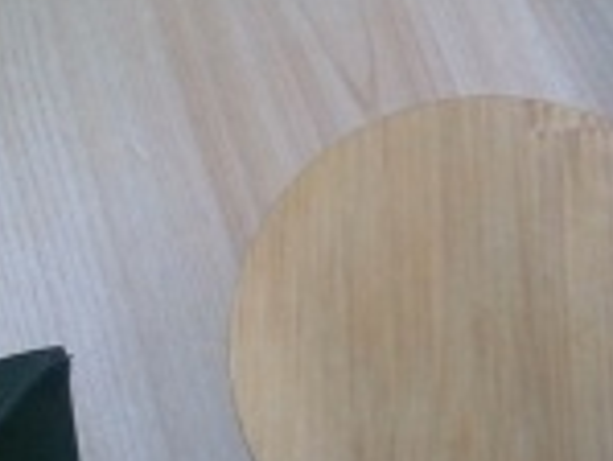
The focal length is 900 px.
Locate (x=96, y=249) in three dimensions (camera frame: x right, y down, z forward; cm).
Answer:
(-4.7, 0.5, 21.0)

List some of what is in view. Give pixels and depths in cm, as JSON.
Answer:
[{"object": "lid", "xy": [499, 360], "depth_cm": 10.6}]

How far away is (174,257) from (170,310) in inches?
0.51

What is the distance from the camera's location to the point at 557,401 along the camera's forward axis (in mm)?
103

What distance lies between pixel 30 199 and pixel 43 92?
2.9 cm

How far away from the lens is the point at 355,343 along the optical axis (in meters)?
0.108

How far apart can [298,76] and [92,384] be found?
0.089 metres

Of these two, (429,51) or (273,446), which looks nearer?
(273,446)

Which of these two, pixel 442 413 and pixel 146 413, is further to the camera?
pixel 146 413

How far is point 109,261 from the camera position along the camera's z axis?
0.209m

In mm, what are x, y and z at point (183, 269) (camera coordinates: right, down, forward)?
(-27, 9, 207)

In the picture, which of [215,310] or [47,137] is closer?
[215,310]

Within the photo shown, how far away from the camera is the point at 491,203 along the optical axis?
11.4 centimetres

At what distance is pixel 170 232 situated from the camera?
21.1cm

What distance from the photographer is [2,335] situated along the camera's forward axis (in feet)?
0.666

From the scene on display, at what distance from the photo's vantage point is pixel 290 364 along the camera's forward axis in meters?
0.108

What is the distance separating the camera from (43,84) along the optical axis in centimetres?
23.0

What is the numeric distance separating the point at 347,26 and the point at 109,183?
0.071 metres
